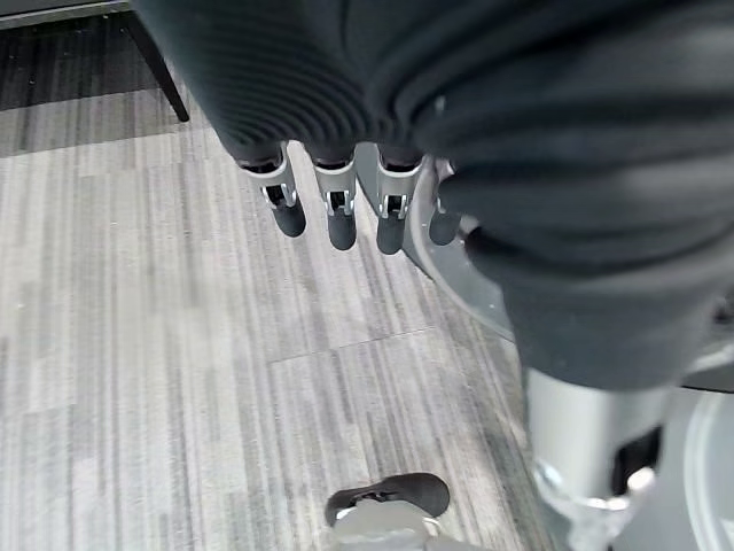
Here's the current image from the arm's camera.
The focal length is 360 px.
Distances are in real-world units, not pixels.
pixel (352,414) to pixel (717,470) dist - 17.1 inches.
range pixel (310,316) to pixel (281,410) - 6.3 inches.
distance camera to pixel (352,414) - 22.8 inches.
pixel (281,410) camera range - 22.8 inches.
